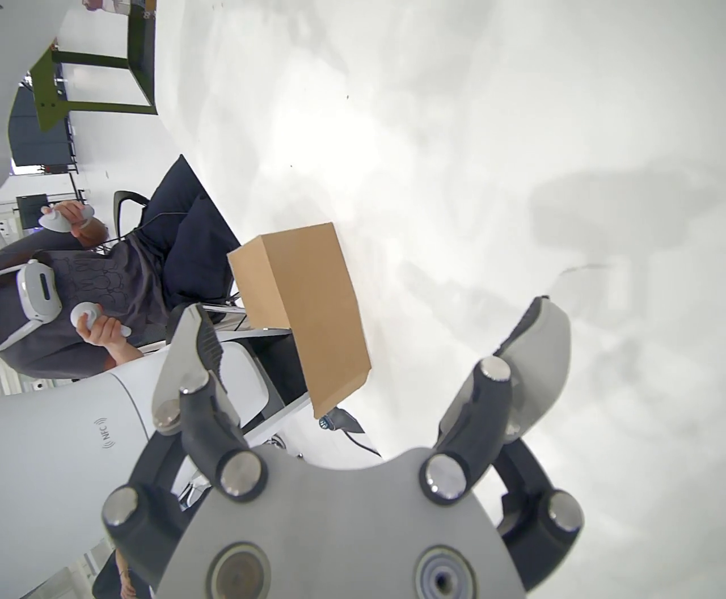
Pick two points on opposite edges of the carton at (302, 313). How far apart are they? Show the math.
Real size ≈ 17.0 cm
Opposite edges: (277, 232), (333, 407)
Size in pixels = √((333 - 277)² + (407 - 232)²) = 184 px
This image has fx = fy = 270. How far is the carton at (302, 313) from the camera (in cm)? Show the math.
Distance = focal length · real size / size in pixels = 270 · 17.0 / 184 = 24.9 cm
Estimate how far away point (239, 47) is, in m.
0.28
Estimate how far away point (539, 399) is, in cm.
7.0
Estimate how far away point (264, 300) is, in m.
0.24
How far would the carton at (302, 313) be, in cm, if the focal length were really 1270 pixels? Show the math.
Distance = focal length · real size / size in pixels = 1270 · 17.0 / 184 = 117.3 cm
